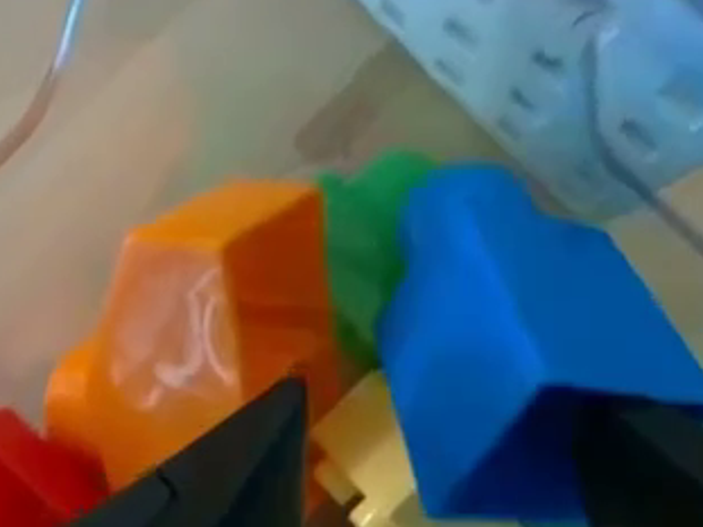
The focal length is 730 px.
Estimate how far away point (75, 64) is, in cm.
18.6
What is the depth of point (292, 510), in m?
0.092
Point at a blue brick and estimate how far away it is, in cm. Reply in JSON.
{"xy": [521, 363], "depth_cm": 9.4}
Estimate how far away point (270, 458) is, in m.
0.081
